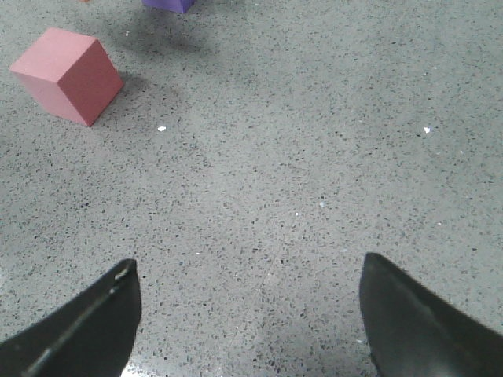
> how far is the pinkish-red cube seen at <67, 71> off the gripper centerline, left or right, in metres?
left by 0.161 m
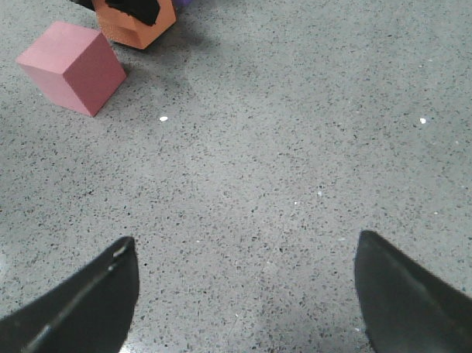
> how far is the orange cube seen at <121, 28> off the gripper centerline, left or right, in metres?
left by 0.135 m
